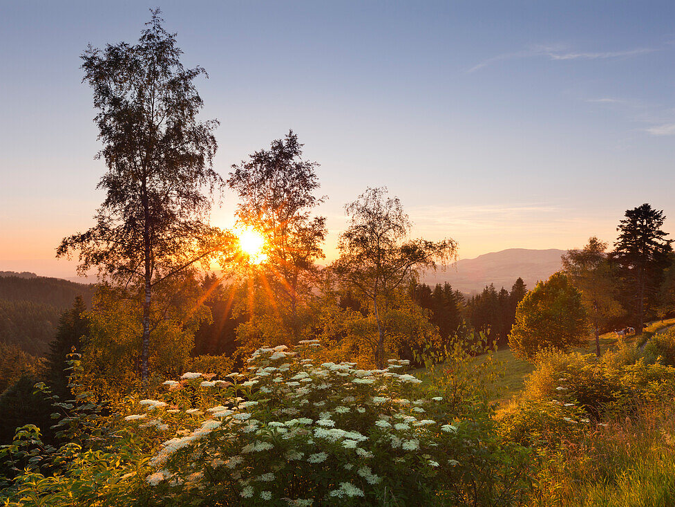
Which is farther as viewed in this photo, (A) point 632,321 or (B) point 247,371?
(A) point 632,321

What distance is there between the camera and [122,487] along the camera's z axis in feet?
14.1

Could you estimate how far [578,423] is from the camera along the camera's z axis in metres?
10.3

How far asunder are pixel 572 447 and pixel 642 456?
6.12 ft

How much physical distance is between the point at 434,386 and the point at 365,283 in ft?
50.9

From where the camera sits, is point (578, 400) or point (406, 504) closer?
point (406, 504)

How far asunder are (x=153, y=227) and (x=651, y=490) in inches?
608

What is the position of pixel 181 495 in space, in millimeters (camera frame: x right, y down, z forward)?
(-1634, 2541, 4125)

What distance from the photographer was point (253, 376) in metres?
5.90

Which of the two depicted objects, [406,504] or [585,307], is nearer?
[406,504]

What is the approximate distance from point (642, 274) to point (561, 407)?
3834 cm

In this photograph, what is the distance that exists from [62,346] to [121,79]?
2925cm

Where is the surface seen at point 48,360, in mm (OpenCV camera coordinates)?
(-28056, 10355, 38527)

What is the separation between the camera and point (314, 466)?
445 centimetres

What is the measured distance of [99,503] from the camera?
14.8 ft

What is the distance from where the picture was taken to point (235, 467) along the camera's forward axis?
14.2 ft

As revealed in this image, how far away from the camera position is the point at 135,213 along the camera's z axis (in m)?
14.9

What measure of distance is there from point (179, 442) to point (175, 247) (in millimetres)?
12526

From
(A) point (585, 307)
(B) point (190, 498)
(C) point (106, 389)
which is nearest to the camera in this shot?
(B) point (190, 498)

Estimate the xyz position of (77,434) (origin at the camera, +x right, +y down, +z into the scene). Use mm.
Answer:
(-4812, 3343, 7329)

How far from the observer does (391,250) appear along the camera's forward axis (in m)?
21.6

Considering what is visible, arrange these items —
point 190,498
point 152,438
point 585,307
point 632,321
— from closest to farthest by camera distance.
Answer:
1. point 190,498
2. point 152,438
3. point 585,307
4. point 632,321

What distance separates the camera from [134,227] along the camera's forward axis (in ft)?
48.5
